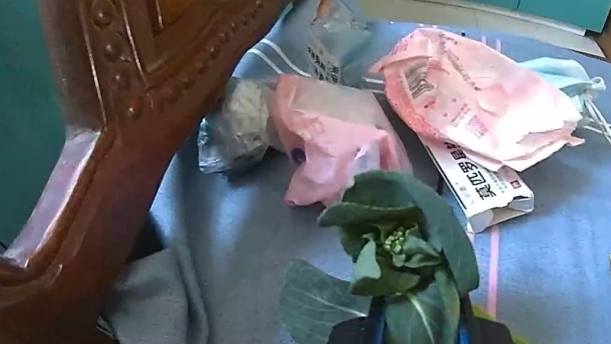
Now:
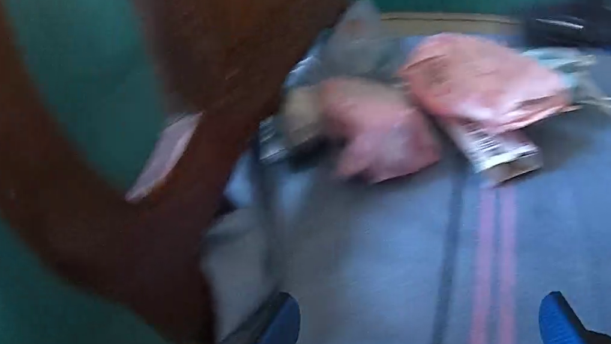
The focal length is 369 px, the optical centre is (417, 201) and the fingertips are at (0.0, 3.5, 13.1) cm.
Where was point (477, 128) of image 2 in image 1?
[465, 155]
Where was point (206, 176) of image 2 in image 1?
[114, 213]
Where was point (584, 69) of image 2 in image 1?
[592, 92]
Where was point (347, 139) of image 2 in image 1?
[302, 156]
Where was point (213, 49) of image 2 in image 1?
[136, 30]
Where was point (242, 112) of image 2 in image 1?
[166, 123]
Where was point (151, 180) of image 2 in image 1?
[41, 225]
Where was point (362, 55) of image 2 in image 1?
[330, 42]
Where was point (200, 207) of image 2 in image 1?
[103, 257]
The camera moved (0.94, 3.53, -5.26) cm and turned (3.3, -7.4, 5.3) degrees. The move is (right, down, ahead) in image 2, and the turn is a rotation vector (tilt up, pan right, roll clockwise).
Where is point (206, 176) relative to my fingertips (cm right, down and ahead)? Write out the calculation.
Same point in image 1: (114, 213)
Lens distortion: too large to triangulate
Depth ≈ 17.0 cm
Right of the camera ≈ -11.0 cm
Down from the camera ≈ -1.3 cm
From the fingertips = (right, down, depth) - fingertips = (-11.0, -1.3, 17.0) - (0.0, 3.5, 13.1) = (-11.0, -4.8, 3.9) cm
Would closing now pinch that exact spot? no
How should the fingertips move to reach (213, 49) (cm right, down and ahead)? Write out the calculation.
Same point in image 1: (136, 30)
Lens distortion: large, but it has little effect on this depth
Corrected for the turn = (136, 30) rotated by (-3.3, 7.4, -5.3) degrees = (198, 90)
Disparity in y = 90 - 49 = 41 px
Pixels from centre = 90 - 201 = -111 px
Depth = (focal length * move down - pixels from centre * move ahead) / disparity = (369 * 3.53 - (-111) * (-5.26)) / 41 = (1302.57 - 583.86) / 41 = 718.71 / 41 = 17.5 cm
Right of the camera ≈ -11.7 cm
Down from the camera ≈ -8.7 cm
From the fingertips = (right, down, depth) - fingertips = (-11.7, -8.7, 17.5) - (0.0, 3.5, 13.1) = (-11.7, -12.2, 4.4) cm
Would closing now pinch that exact spot? no
